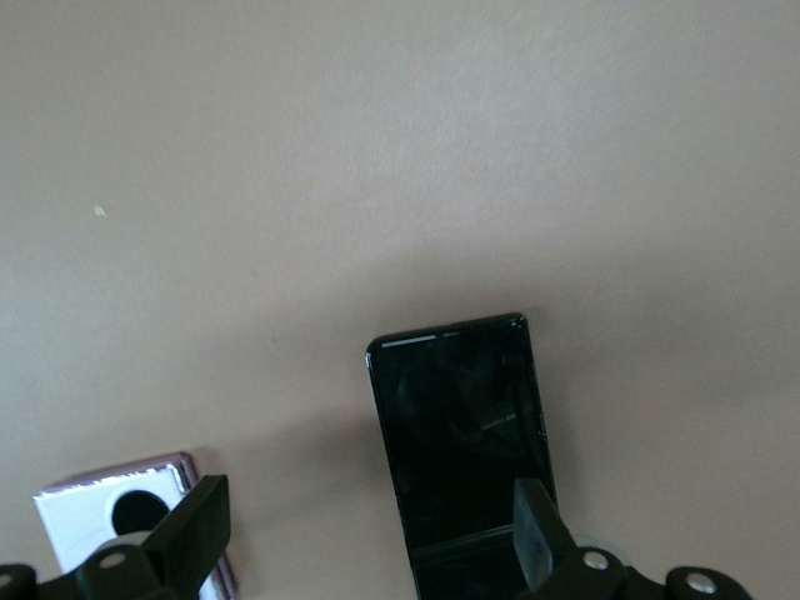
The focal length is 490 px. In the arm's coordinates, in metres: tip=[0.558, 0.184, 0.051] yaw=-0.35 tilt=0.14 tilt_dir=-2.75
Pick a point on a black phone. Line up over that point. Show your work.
Black phone: pixel (454, 386)
Spot straight below the gripper: (392, 425)
Offset right in the picture ~ 0.026 m
Offset up in the picture ~ 0.018 m
Picture right, in the arm's axes = (cos(yaw), sin(yaw)) = (cos(-0.35), sin(-0.35)) = (0.939, -0.343)
Picture up, in the arm's axes = (-sin(yaw), cos(yaw)) = (0.343, 0.939)
Move = offset right * picture right + offset up * picture up = 0.026 * (0.939, -0.343) + 0.018 * (0.343, 0.939) = (0.031, 0.008) m
New position = tip + move = (0.558, 0.184) + (0.031, 0.008) = (0.589, 0.192) m
Distance to move = sqrt(0.031**2 + 0.008**2) = 0.032 m
Lined up before the move (within 0.02 m)? 0.032 >= 0.02, so no
